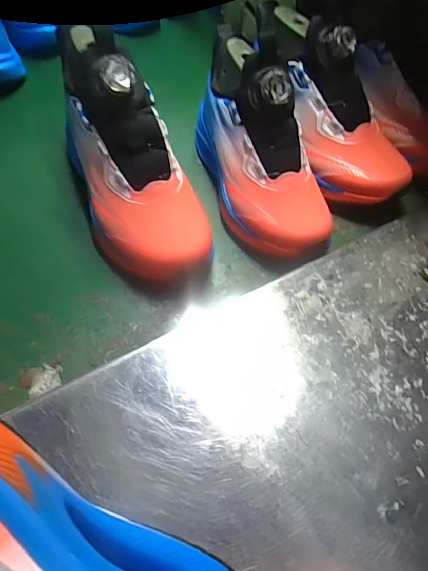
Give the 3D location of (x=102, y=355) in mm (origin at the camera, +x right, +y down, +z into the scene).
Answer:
(-95, 60, 323)

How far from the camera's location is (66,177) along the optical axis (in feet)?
1.40

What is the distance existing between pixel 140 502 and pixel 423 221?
0.37 metres

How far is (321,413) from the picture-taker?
11.07 inches

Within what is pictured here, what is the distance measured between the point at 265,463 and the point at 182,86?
0.50 meters

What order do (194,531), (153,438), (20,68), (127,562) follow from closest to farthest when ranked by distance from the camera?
(127,562)
(194,531)
(153,438)
(20,68)

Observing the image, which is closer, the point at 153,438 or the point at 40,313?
the point at 153,438

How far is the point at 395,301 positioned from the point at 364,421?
0.377ft

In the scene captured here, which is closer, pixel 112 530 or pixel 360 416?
pixel 112 530

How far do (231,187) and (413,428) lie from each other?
265 mm

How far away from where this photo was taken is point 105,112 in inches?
12.73

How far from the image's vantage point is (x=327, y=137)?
0.40 meters

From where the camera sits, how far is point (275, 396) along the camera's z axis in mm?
285

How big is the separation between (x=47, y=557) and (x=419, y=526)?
0.23 meters

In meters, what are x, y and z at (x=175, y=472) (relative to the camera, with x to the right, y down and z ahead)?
(-0.025, 0.124, 0.252)

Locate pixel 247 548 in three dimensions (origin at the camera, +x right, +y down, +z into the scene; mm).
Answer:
(20, 163, 234)

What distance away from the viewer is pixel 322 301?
13.10 inches

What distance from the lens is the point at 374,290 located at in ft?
1.13

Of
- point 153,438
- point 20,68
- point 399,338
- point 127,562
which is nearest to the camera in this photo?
point 127,562

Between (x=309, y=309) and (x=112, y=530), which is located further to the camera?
(x=309, y=309)

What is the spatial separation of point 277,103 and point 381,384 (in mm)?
252

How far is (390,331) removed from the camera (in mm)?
321

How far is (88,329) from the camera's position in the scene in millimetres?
336
